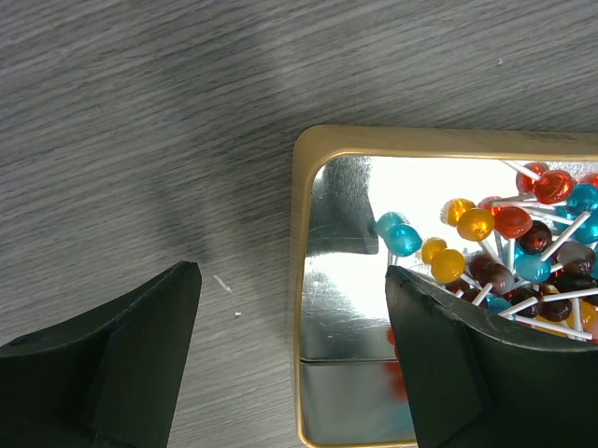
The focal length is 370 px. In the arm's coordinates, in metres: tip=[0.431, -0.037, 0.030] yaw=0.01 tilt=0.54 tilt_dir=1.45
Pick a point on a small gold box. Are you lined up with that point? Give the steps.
Small gold box: pixel (356, 173)
Going straight down, the gripper lands at: (289, 256)
Gap right in the picture ≈ 0.023 m
Gap up in the picture ≈ 0.040 m
Picture right, in the arm's axes = (cos(yaw), sin(yaw)) = (cos(0.01), sin(0.01)) = (1.000, 0.010)
Picture up, in the arm's axes = (-sin(yaw), cos(yaw)) = (-0.010, 1.000)
Move = gap right × picture right + gap up × picture up = 0.023 × (1.000, 0.010) + 0.040 × (-0.010, 1.000) = (0.023, 0.040) m
Target = tip + move = (0.431, -0.037) + (0.023, 0.040) = (0.454, 0.003) m
Length of the move = √(0.023² + 0.040²) = 0.046 m
Lined up (within 0.02 m)? 0.046 ≥ 0.02, so no
